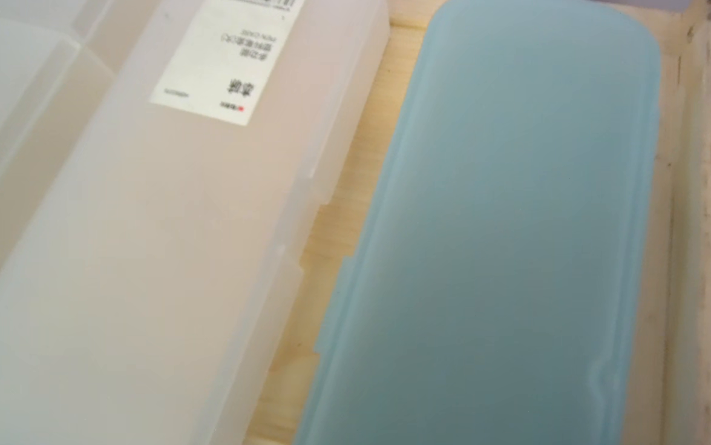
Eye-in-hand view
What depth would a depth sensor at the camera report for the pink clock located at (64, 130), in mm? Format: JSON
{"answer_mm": null}
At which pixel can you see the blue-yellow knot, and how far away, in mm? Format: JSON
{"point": null, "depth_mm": null}
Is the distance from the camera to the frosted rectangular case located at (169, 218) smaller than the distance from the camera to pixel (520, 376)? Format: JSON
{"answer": false}
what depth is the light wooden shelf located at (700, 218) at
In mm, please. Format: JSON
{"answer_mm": 105}
